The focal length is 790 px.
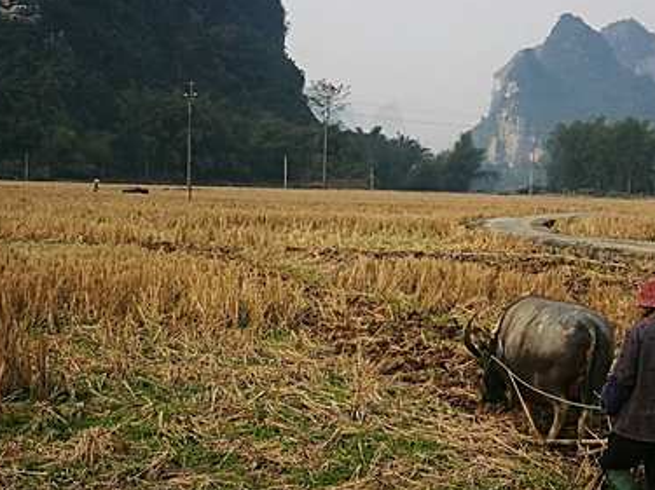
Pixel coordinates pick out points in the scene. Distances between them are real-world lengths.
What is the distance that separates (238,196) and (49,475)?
122ft

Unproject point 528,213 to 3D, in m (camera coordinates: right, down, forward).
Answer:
(8.90, -1.39, 34.52)

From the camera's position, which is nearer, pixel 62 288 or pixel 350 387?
pixel 350 387

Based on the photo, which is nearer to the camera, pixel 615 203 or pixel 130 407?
pixel 130 407

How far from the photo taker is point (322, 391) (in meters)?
5.73

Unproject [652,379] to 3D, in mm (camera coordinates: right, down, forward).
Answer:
(1533, 634, 3599)

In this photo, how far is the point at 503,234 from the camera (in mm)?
19640

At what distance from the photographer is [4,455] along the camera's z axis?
14.8ft

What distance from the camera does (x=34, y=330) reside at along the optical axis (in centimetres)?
715

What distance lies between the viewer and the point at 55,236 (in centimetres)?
1573

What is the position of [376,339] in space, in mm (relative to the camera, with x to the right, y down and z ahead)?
(466, 893, 7415)

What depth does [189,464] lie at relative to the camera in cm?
449

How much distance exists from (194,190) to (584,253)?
114 feet

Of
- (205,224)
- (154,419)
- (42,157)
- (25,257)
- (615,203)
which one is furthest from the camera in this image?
(42,157)

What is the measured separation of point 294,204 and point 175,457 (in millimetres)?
27571

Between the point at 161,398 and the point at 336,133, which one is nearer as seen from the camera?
the point at 161,398

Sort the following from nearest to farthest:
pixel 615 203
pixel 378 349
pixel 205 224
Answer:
pixel 378 349
pixel 205 224
pixel 615 203

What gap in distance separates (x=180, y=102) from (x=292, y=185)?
14.4 metres

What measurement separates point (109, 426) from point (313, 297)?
458cm

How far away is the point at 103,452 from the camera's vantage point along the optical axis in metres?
4.56

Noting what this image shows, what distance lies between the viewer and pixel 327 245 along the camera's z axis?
1554 centimetres

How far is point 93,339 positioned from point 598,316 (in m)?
4.24

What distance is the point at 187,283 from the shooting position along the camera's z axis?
8.65 meters
